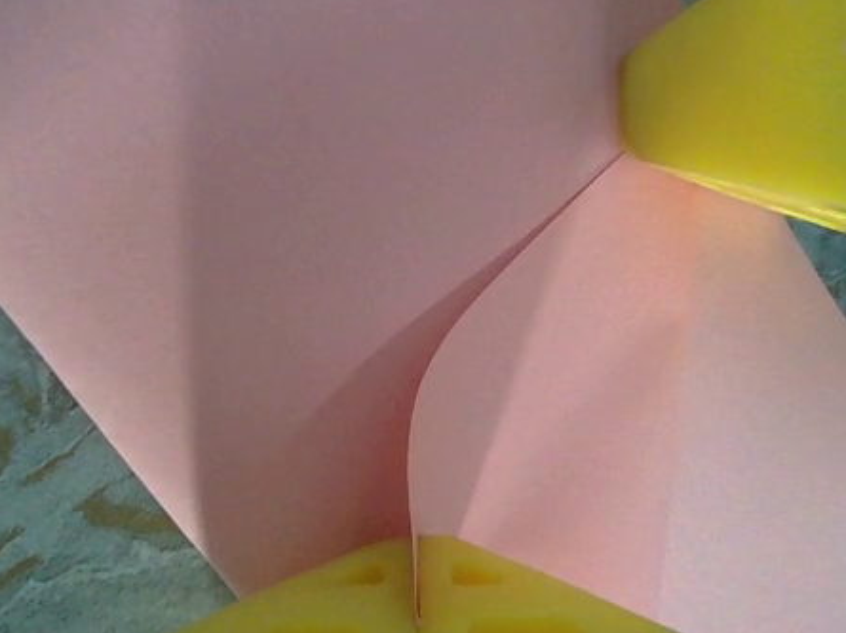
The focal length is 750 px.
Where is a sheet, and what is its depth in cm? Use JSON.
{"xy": [240, 128], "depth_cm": 8.4}
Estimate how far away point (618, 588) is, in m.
0.110
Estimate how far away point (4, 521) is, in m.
0.076
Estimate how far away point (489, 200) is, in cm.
9.8
